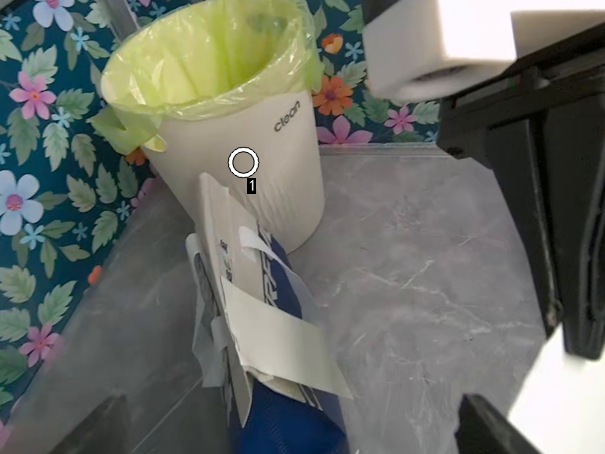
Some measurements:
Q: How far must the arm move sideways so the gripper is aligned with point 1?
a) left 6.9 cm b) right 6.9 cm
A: a
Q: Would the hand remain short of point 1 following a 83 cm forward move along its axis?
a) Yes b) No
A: b
